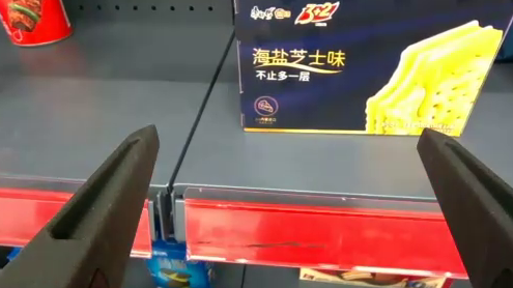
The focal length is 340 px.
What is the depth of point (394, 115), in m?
0.245
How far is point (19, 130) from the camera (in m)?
0.269
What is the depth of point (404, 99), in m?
0.236
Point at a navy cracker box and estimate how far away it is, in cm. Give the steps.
Position in the image: (368, 44)
Opposite edges: (239, 50), (496, 53)
Size in pixels = √((496 − 239)² + (53 − 50)²) = 257 px
True size ≈ 16.3 cm
Depth = focal length × true size ÷ size in pixels = 340 × 16.3 ÷ 257 = 21.6 cm
